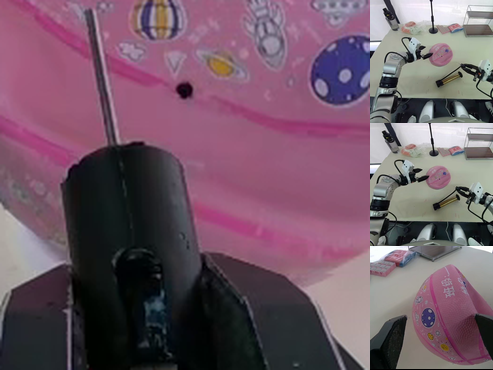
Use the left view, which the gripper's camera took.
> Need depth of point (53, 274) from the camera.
10.0 cm.
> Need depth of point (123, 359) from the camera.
8.8 cm.
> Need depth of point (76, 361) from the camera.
7.4 cm.
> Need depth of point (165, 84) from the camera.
24.8 cm.
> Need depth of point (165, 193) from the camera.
10.0 cm.
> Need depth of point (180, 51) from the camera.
25.0 cm.
